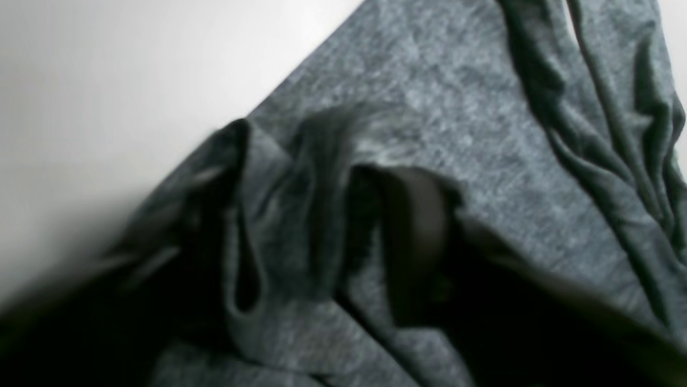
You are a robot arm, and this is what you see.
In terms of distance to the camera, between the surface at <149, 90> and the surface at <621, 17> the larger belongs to the surface at <621, 17>.
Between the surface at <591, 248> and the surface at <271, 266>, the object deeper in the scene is the surface at <591, 248>.
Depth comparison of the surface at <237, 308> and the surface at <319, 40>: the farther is the surface at <319, 40>.
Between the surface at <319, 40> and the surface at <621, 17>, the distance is 240 mm.
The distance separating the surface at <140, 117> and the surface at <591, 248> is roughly 272 mm.
